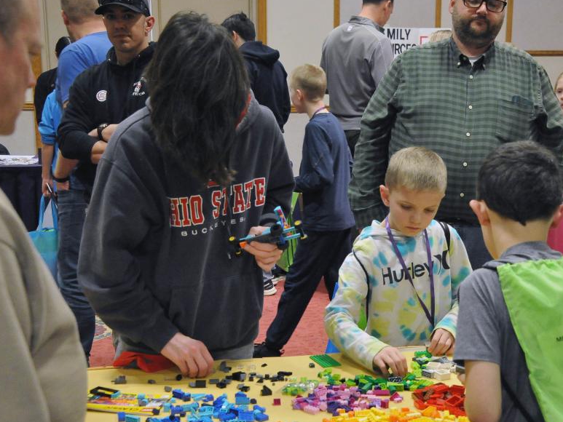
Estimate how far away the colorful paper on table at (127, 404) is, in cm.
177.6
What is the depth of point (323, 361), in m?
2.137
